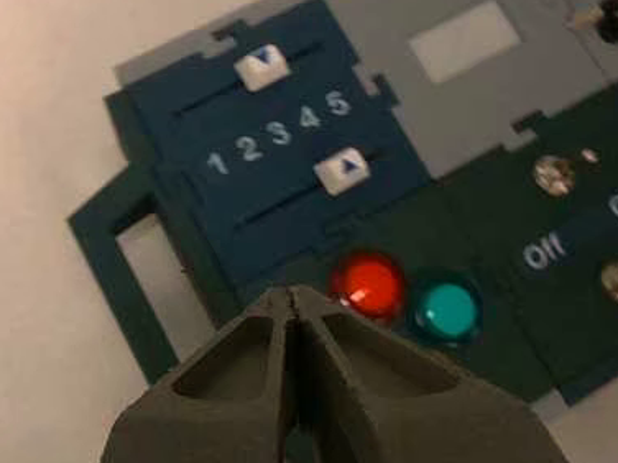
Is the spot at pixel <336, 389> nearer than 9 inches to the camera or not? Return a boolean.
true
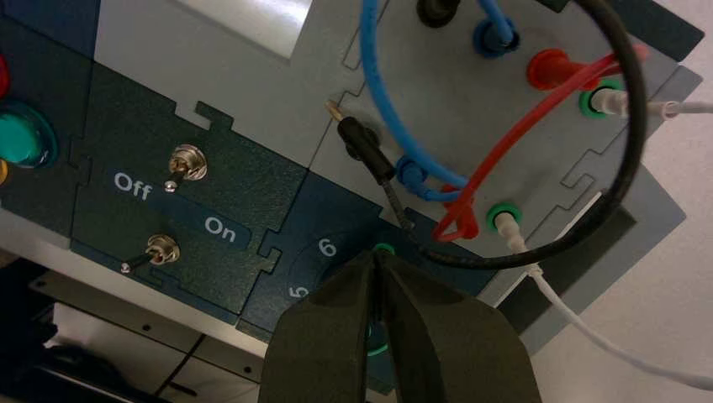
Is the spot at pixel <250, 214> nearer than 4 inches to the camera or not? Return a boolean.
false
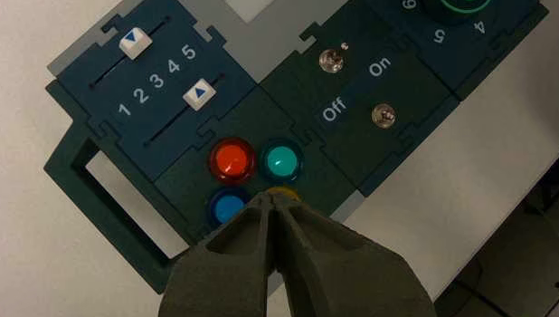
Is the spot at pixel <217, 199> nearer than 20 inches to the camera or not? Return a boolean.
true
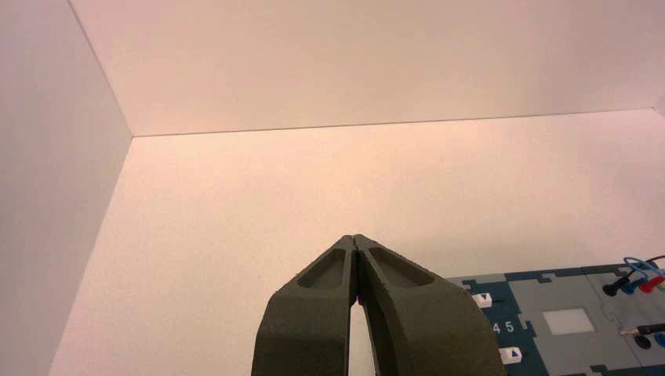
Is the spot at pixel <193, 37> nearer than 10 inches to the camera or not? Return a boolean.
false
